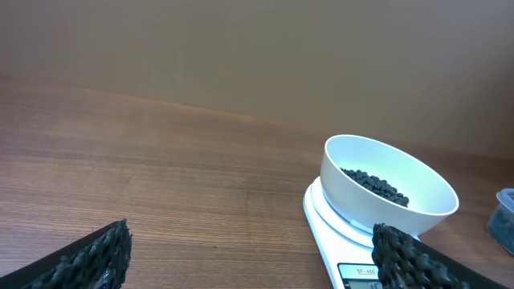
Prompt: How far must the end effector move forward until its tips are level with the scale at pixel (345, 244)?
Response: around 15.4 centimetres

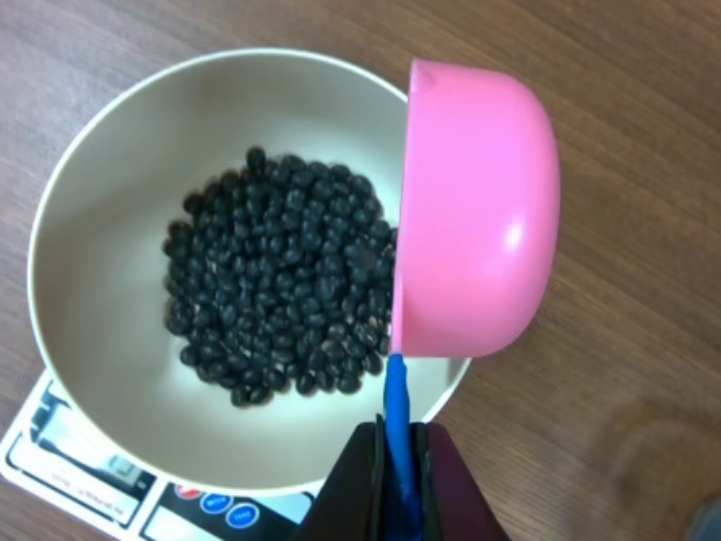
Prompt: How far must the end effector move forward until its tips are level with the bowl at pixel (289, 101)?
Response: around 17.2 centimetres

